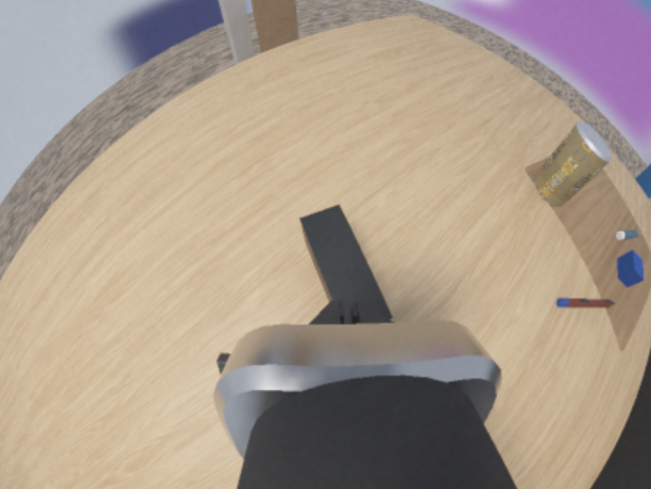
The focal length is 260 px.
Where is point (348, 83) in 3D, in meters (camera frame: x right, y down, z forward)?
(0.037, -0.272, 0.389)

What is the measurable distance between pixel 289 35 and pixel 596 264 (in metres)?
1.452

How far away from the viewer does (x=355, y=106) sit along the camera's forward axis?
0.360 meters

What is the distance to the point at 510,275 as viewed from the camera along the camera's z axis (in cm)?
24.7

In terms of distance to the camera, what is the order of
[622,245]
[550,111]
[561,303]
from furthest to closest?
1. [550,111]
2. [622,245]
3. [561,303]

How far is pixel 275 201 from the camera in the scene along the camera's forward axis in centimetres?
29.3

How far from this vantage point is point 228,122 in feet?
1.170

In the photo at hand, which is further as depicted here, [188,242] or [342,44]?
[342,44]

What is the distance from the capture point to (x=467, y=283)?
24.7 centimetres

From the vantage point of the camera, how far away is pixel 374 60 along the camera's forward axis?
0.428 metres

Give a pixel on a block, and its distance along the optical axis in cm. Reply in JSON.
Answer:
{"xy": [340, 261], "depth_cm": 20.8}

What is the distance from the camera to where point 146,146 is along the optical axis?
35.3cm

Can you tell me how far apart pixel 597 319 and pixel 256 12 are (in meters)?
1.460

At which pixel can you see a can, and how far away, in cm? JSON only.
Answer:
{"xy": [571, 165], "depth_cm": 21.9}

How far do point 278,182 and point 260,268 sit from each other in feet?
0.350

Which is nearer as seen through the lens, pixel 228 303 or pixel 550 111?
pixel 228 303

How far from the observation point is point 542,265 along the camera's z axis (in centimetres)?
25.0

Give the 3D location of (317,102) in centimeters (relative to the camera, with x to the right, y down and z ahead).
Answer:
(-1.3, -21.8, 36.7)

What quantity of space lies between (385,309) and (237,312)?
142mm

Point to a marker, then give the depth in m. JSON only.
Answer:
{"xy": [583, 303], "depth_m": 0.214}
